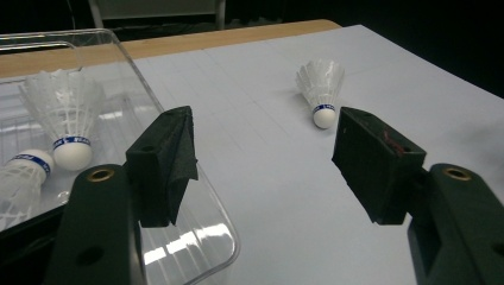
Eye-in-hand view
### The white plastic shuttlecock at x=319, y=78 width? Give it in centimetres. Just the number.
4.6

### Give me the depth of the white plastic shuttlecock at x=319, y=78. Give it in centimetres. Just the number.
31.1

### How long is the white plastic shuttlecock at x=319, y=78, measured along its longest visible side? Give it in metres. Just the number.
0.071

